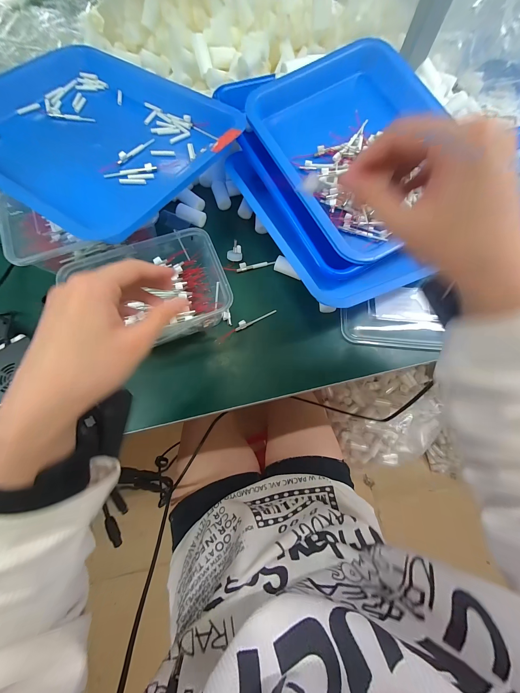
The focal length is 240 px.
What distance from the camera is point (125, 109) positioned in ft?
1.172

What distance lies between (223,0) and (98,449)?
0.626 meters

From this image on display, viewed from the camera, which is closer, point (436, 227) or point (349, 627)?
point (436, 227)

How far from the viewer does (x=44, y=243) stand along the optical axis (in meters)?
0.283

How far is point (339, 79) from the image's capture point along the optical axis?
329 millimetres

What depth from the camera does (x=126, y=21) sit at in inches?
14.33

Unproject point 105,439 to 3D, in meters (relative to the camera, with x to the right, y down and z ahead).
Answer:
(-0.129, 0.077, 0.203)

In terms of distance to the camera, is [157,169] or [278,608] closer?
[278,608]

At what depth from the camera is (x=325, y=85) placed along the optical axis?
1.090 ft

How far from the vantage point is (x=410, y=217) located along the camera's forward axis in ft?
0.495

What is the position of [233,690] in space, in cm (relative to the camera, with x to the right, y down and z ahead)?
(-1.8, 23.6, 16.8)

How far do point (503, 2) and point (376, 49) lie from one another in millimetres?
205

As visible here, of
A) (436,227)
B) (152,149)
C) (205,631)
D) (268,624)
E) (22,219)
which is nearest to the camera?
(436,227)

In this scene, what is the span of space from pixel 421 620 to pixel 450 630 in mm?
25

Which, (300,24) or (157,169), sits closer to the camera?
(157,169)

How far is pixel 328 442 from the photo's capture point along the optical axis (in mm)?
533

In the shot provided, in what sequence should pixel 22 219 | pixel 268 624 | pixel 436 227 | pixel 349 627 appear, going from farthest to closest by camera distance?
pixel 22 219 → pixel 268 624 → pixel 349 627 → pixel 436 227

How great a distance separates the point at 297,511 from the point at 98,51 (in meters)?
0.747

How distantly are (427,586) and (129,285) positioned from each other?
1.215 ft

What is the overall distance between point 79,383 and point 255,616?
247mm

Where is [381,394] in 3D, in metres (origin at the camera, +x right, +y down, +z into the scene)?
(0.318, 0.127, 0.643)

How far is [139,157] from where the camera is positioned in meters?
0.313

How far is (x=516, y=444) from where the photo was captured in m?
0.183
